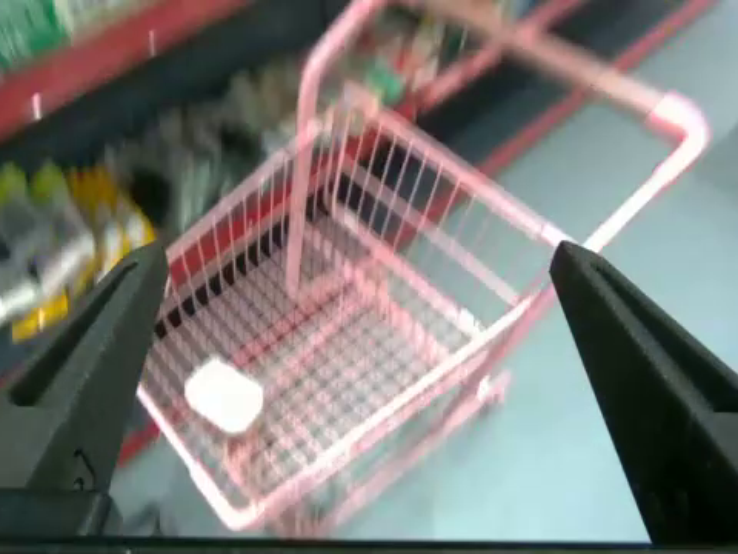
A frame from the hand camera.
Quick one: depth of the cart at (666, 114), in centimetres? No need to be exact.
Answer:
Relative to the camera, the cart at (666, 114) sits at a depth of 49 centimetres.
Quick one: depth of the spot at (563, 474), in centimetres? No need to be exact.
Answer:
Relative to the camera, the spot at (563, 474) sits at a depth of 120 centimetres.
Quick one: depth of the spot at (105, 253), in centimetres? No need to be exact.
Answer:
Relative to the camera, the spot at (105, 253) sits at a depth of 80 centimetres.
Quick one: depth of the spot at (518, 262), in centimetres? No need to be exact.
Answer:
Relative to the camera, the spot at (518, 262) sits at a depth of 146 centimetres.
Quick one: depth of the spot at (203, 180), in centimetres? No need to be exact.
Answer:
Relative to the camera, the spot at (203, 180) sits at a depth of 88 centimetres.
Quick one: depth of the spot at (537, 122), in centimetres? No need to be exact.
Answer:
Relative to the camera, the spot at (537, 122) sits at a depth of 149 centimetres.
